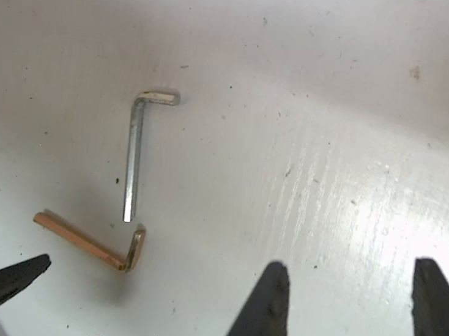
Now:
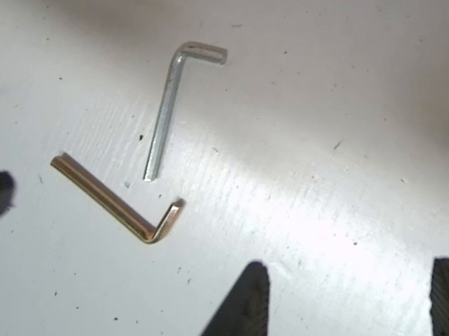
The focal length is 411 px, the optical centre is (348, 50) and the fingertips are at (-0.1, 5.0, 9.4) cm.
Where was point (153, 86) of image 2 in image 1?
[121, 132]
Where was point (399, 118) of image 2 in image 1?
[344, 141]
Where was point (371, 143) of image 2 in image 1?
[319, 168]
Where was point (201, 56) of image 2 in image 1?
[157, 100]
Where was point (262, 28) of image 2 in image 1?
[208, 65]
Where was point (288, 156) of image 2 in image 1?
[245, 187]
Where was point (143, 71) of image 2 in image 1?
[111, 119]
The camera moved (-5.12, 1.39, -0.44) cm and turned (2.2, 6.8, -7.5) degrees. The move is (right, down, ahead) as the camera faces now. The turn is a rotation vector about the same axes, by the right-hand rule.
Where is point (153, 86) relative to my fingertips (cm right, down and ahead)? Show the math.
Match in image 1: (121, 132)
Lens distortion: small
Without the rotation = (121, 132) rotated by (-2.2, -6.8, 7.5) degrees = (40, 119)
Disparity in x = 40 - 153 = -113 px
Pixels from centre = 40 - 348 = -308 px
Depth = (focal length × move right - pixels from centre × move ahead) / disparity = (411 × (-5.12) - (-308) × (-0.44)) / (-113) = (-2104.32 - 135.52) / (-113) = -2239.84 / (-113) = 19.8 cm
Right of the camera = (x - centre x) × depth / focal length = (153 - 348) × 19.8 / 411 = -9.4 cm
Down from the camera = (y - centre y) × depth / focal length = (86 - 50) × 19.8 / 411 = 1.7 cm
Offset = (right, down, depth) - fingertips = (-9.4, 1.7, 19.8) - (-0.1, 5.0, 9.4) = (-9.3, -3.3, 10.4) cm
Is that point where the fingertips would close? no
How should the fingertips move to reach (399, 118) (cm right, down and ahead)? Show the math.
Match in image 1: (344, 141)
Lens distortion: small
Without the rotation = (344, 141) rotated by (-2.2, -6.8, 7.5) degrees = (282, 154)
Disparity in x = 282 - 399 = -117 px
Pixels from centre = 282 - 348 = -66 px
Depth = (focal length × move right - pixels from centre × move ahead) / disparity = (411 × (-5.12) - (-66) × (-0.44)) / (-117) = (-2104.32 - 29.04) / (-117) = -2133.36 / (-117) = 18.2 cm
Right of the camera ≈ 2.3 cm
Down from the camera ≈ 2.8 cm
Offset = (right, down, depth) - fingertips = (2.3, 2.8, 18.2) - (-0.1, 5.0, 9.4) = (2.4, -2.2, 8.8) cm
Is that point where the fingertips would close? no
